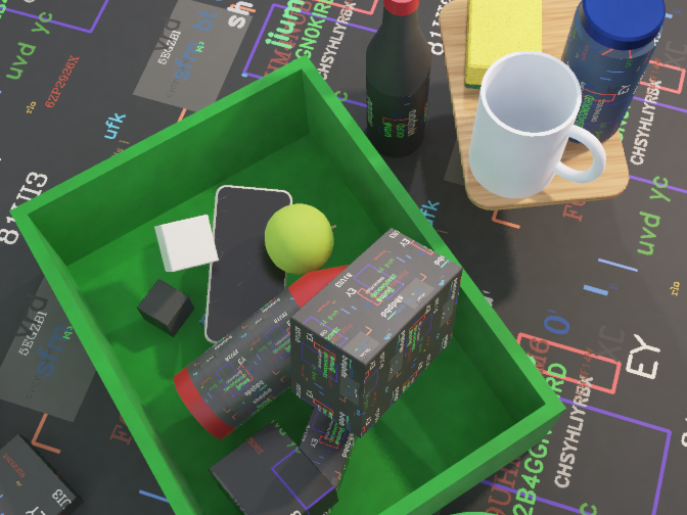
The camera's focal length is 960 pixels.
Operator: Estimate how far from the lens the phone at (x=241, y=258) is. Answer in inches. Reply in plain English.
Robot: Looks like 34.5 in.
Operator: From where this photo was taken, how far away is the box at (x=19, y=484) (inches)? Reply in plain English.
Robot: Around 33.0 in.
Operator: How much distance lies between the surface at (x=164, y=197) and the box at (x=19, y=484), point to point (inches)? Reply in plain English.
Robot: About 11.6 in.
